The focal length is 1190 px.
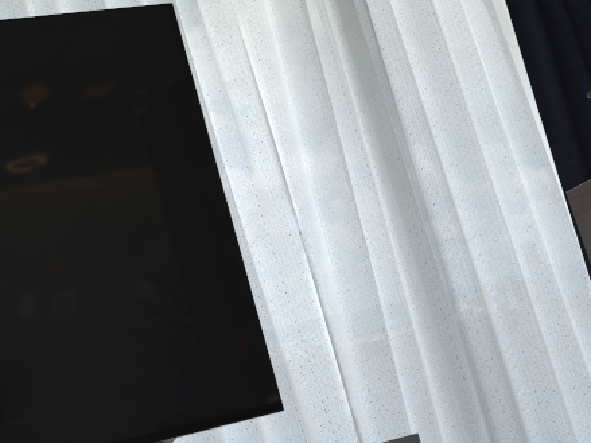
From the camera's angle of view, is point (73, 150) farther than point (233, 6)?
No

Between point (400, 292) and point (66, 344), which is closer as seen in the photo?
point (66, 344)

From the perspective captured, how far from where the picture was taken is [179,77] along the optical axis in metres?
1.96

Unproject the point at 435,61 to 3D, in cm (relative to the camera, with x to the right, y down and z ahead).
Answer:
(44, -51, 384)

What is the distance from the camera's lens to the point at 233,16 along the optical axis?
142 inches

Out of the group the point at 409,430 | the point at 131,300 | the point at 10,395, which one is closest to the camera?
the point at 10,395

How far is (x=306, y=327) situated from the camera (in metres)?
3.40

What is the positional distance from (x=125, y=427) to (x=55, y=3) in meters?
1.95

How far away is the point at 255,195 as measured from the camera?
345 centimetres

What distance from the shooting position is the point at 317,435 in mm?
3340

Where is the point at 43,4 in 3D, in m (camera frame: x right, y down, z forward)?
(-0.72, -0.62, 3.37)

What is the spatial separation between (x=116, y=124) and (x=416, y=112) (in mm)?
2002

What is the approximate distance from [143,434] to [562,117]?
98.0 inches

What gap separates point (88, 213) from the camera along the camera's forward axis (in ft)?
5.99

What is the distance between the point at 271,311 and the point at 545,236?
3.29 ft

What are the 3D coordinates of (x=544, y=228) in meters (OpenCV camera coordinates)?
(0.79, 0.02, 3.87)

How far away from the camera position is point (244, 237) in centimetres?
336

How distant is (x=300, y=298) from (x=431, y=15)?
3.50 feet

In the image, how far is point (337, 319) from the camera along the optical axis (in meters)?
3.46

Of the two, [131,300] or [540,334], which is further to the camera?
[540,334]

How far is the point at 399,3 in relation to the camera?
3920 millimetres

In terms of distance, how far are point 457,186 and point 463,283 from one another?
1.08 ft

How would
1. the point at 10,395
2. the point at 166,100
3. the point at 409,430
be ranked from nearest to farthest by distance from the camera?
the point at 10,395, the point at 166,100, the point at 409,430
